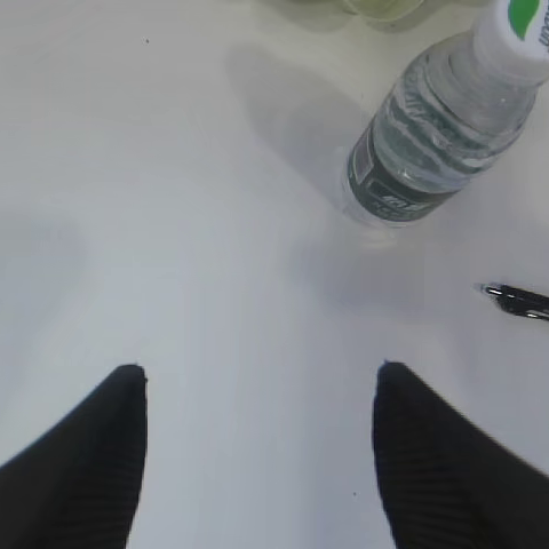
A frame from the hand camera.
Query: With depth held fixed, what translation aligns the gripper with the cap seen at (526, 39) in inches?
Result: 3.4 in right and 2.9 in up
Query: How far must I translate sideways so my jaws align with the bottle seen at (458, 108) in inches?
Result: 3.1 in right
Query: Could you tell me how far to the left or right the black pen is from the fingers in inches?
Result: 6.2 in right
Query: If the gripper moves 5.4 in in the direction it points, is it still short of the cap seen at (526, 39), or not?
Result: no
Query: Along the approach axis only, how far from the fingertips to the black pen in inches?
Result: 8.2 in
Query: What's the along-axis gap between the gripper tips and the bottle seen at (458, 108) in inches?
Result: 5.0 in
